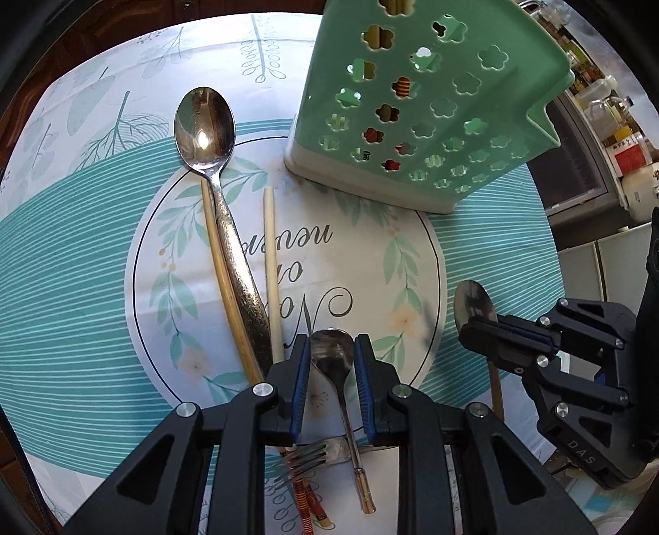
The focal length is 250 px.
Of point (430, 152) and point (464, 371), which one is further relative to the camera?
point (464, 371)

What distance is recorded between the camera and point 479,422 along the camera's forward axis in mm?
61

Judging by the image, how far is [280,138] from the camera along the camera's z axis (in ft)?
0.51

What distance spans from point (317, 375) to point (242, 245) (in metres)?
0.08

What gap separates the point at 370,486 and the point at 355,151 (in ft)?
0.68

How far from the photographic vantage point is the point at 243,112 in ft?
0.50

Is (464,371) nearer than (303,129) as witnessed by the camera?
No

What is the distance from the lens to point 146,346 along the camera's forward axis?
0.11m

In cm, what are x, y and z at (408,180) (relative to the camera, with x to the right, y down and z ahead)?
(4.7, -5.9, 13.8)

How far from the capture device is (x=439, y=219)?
171mm

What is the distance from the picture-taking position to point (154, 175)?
13.0cm

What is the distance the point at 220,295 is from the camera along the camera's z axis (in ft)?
0.43

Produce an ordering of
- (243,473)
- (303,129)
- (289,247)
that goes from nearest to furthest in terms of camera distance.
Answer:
(243,473) < (303,129) < (289,247)

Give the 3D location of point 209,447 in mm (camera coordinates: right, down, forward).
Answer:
(-40, 57, 66)

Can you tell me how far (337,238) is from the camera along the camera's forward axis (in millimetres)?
150

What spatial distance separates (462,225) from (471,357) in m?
0.10

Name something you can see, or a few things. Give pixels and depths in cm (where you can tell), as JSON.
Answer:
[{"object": "small spoon", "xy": [332, 357], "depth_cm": 13.3}, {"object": "fork", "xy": [313, 455], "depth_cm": 12.2}, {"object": "large spoon", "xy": [206, 128], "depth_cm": 13.4}, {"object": "caddy", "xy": [428, 107], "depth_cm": 8.3}, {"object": "pale chopstick", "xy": [272, 264], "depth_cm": 13.6}, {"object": "tablecloth", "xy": [82, 264]}]

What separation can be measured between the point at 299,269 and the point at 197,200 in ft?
0.25
